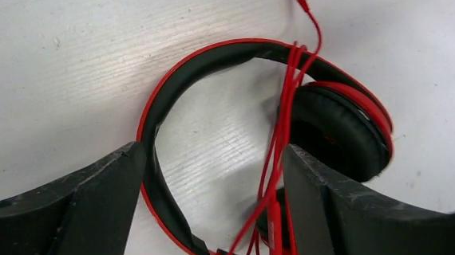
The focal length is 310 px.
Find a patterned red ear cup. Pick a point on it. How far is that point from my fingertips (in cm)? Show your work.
Where the fingertips would meet: at (211, 150), depth ≈ 14.9 cm
Patterned red ear cup: at (339, 126), depth ≈ 20.3 cm
Ahead = object depth - fingertip depth = 20.3 - 14.9 = 5.4 cm
Right of the fingertips ≈ 8.1 cm
Down from the fingertips ≈ -1.0 cm
Distance = √(ahead² + right² + down²) = √(5.4² + 8.1² + (-1.0)²) = 9.8 cm
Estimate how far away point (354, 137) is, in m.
0.200
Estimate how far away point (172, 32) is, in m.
0.239
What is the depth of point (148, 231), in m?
0.237
